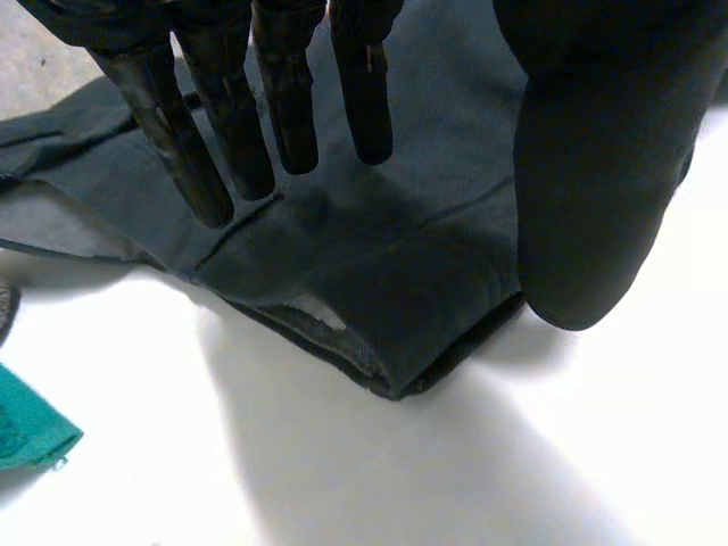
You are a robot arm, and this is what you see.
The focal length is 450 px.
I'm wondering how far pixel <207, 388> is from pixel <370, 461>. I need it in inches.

4.7 inches

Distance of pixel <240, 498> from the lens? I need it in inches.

10.5 inches

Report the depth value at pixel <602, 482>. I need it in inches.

9.8 inches

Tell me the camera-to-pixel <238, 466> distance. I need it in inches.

10.8 inches

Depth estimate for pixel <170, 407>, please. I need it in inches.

11.7 inches

